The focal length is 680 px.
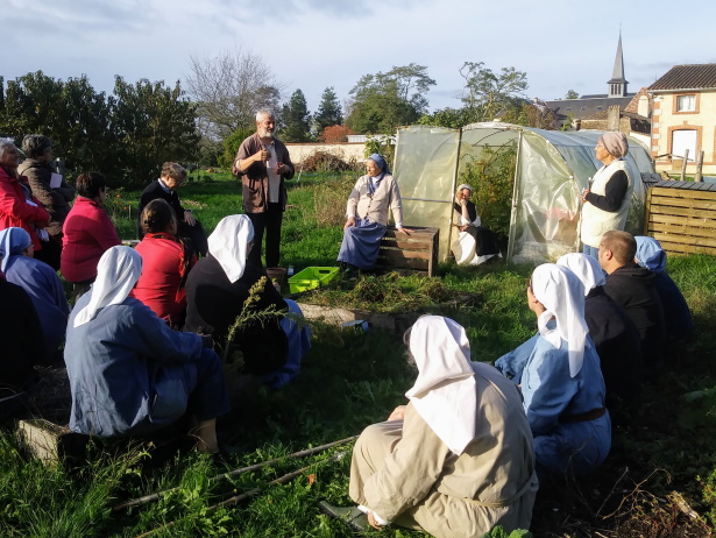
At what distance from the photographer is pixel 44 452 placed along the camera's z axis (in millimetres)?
3614

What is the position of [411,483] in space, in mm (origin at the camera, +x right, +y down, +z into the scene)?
(226, 910, 2934)

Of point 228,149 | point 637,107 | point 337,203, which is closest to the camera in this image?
point 337,203

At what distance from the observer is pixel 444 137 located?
11.2 metres

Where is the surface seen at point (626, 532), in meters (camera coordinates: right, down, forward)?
(1.24, 1.22, 3.25)

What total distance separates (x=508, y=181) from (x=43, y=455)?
9.32 meters

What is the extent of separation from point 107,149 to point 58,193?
13157mm

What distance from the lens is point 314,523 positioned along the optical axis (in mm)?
3394

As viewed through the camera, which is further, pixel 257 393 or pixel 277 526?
pixel 257 393

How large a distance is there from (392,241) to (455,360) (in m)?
6.22

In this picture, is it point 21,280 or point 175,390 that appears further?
point 21,280

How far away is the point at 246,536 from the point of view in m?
3.24

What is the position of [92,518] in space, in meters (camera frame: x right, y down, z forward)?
(-1.29, 1.21, 3.30)

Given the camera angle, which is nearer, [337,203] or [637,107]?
[337,203]

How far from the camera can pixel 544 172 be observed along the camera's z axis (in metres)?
10.5

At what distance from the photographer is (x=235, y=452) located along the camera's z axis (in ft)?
13.3

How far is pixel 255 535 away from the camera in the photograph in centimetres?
328

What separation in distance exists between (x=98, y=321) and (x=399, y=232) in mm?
5846

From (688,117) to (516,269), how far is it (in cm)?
3716

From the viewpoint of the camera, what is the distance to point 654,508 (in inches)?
134

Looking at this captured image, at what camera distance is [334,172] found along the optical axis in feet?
76.5

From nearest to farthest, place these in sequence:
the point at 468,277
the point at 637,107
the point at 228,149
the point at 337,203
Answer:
the point at 468,277 → the point at 337,203 → the point at 228,149 → the point at 637,107

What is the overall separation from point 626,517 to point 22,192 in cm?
538
